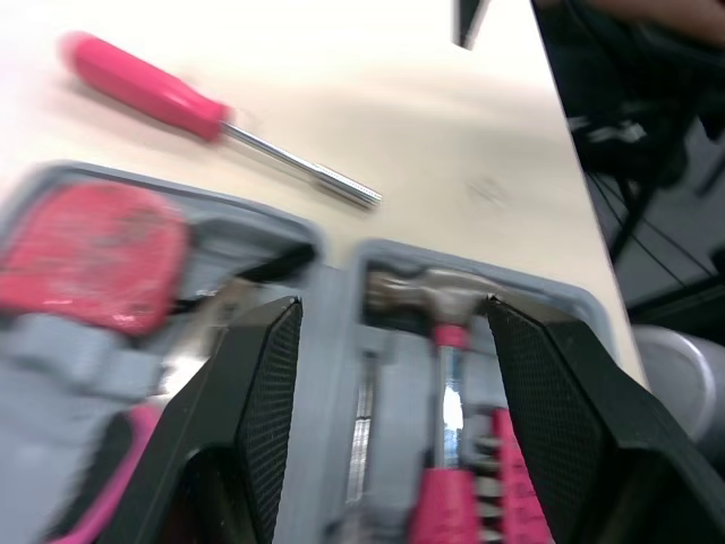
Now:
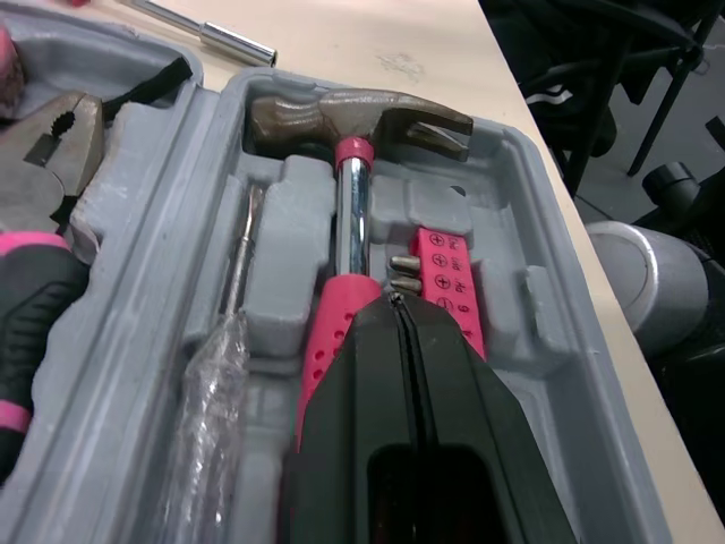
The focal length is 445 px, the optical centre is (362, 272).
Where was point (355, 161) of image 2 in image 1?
[450, 349]
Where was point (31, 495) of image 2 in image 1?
out of view
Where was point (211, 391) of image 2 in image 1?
out of view
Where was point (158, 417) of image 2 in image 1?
out of view
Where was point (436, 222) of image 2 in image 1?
hidden
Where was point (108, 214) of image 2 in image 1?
hidden
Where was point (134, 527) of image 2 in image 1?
out of view
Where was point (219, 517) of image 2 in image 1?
out of view
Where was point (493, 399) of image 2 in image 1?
on the gripper
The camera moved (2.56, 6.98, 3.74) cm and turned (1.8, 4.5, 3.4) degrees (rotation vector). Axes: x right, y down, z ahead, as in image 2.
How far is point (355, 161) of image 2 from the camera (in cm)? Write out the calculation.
Match in image 1: (450, 349)
Lens distortion: small
Without the rotation = (450, 349) rotated by (-1.8, -4.5, -3.4) degrees = (419, 358)
Shift in y = 358 - 161 = 197 px
Pixels from centre = 358 - 272 = 86 px
Depth = (focal length · move down - pixels from centre · move ahead) / shift = (445 · 6.98 - 86 · 3.74) / 197 = (3106.1 - 321.64) / 197 = 2784.46 / 197 = 14.1 cm
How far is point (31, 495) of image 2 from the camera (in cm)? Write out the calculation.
Match in image 1: out of view, so can't triangulate
Estimated depth ≈ 7.5 cm
